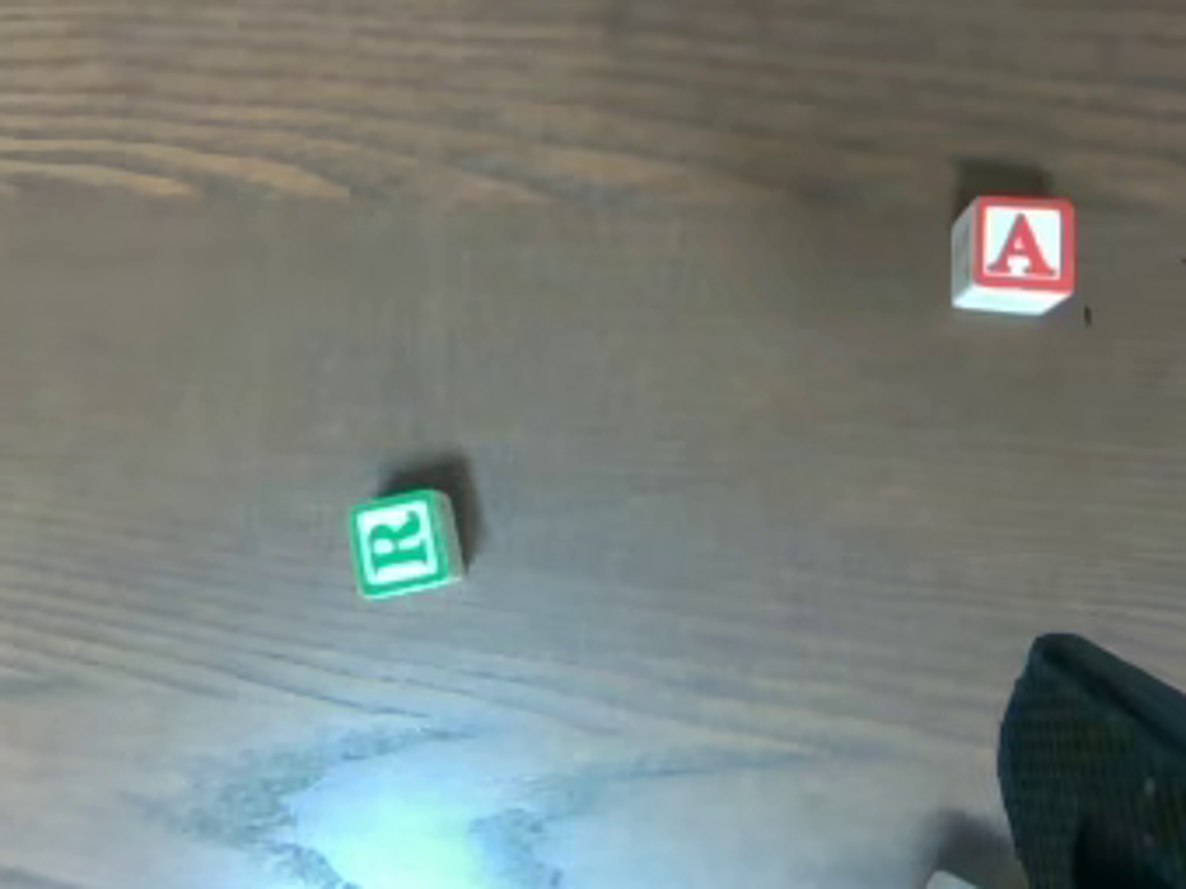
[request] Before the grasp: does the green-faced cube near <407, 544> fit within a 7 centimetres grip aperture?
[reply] yes
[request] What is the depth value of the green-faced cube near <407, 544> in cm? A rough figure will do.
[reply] 36 centimetres
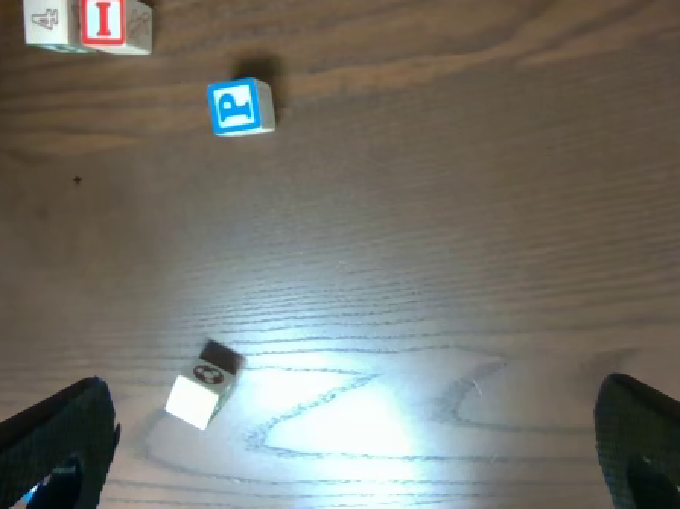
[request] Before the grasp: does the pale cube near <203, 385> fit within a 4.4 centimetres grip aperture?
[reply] yes
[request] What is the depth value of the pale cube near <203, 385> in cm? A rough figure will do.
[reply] 33 centimetres
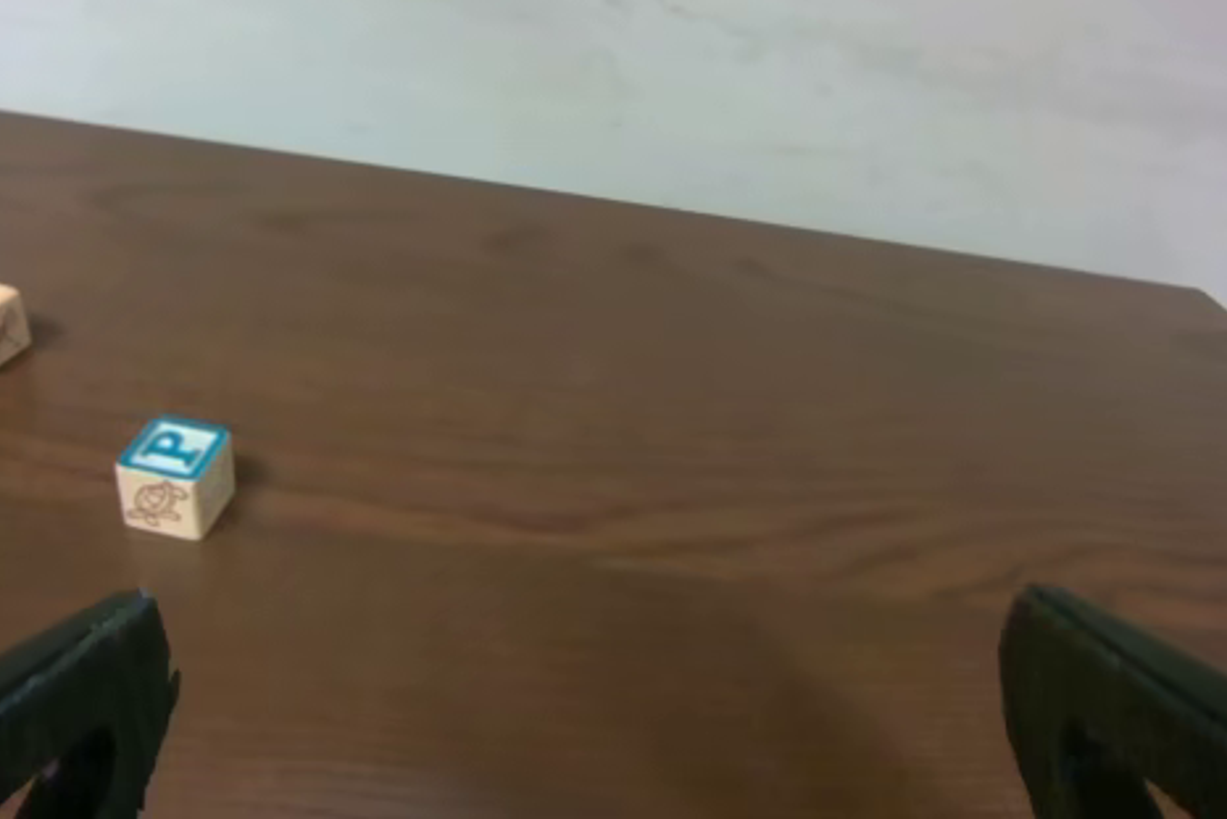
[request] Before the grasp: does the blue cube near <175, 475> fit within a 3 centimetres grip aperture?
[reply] no
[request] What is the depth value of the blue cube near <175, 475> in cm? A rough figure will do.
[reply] 30 centimetres
